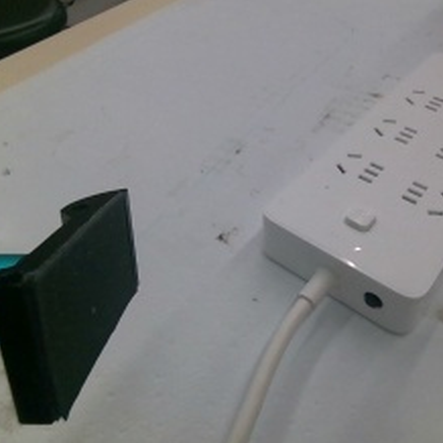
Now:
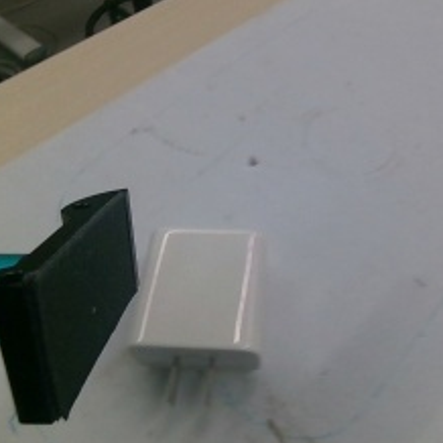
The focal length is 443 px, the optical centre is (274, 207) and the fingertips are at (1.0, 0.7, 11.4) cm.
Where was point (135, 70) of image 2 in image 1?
out of view
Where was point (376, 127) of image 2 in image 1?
[117, 134]
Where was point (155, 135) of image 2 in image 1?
out of view
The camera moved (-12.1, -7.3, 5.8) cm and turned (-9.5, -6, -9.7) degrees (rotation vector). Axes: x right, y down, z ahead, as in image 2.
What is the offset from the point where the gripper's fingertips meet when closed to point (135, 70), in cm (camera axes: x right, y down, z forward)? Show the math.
Match in image 1: out of view, so can't triangulate
Depth ≈ 28.5 cm
Right of the camera = (x − centre x) × depth ÷ focal length = (135 − 274) × 28.5 ÷ 443 = -8.9 cm
Down from the camera = (y − centre y) × depth ÷ focal length = (70 − 207) × 28.5 ÷ 443 = -8.8 cm
Offset = (right, down, depth) − fingertips = (-8.9, -8.8, 28.5) − (1.0, 0.7, 11.4) = (-9.9, -9.5, 17.1) cm
Between the fingers? no
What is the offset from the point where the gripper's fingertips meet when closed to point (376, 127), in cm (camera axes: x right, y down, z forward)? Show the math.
Match in image 1: (117, 134)
Lens distortion: small
Corrected for the turn = (117, 134) rotated by (9.5, 6, 9.7) degrees = (182, 37)
Parallax in x = 182 − 376 = -194 px
Pixels from centre = 182 − 274 = -92 px
Depth = (focal length × move right − pixels from centre × move ahead) ÷ parallax = (443 × (-12.1) − (-92) × 5.8) ÷ (-194) = (-5360.3 − (-533.6)) ÷ (-194) = -4826.7 ÷ (-194) = 24.9 cm
Right of the camera = (x − centre x) × depth ÷ focal length = (376 − 274) × 24.9 ÷ 443 = 5.7 cm
Down from the camera = (y − centre y) × depth ÷ focal length = (127 − 207) × 24.9 ÷ 443 = -4.5 cm
Offset = (right, down, depth) − fingertips = (5.7, -4.5, 24.9) − (1.0, 0.7, 11.4) = (4.7, -5.2, 13.5) cm
Between the fingers? no
